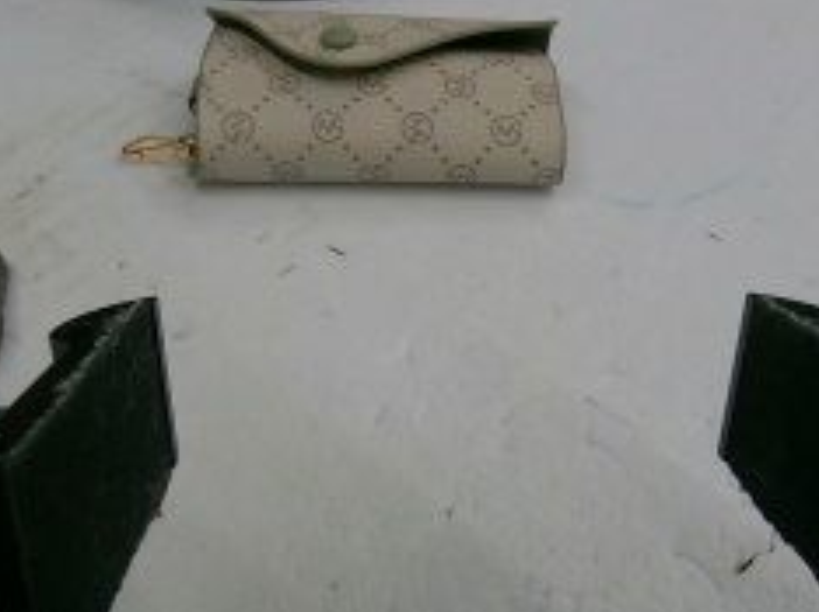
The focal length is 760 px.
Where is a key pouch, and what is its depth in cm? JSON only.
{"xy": [379, 120], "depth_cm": 20.6}
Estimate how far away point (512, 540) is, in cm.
15.3
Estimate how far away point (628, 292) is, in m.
0.194
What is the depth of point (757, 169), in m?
0.223
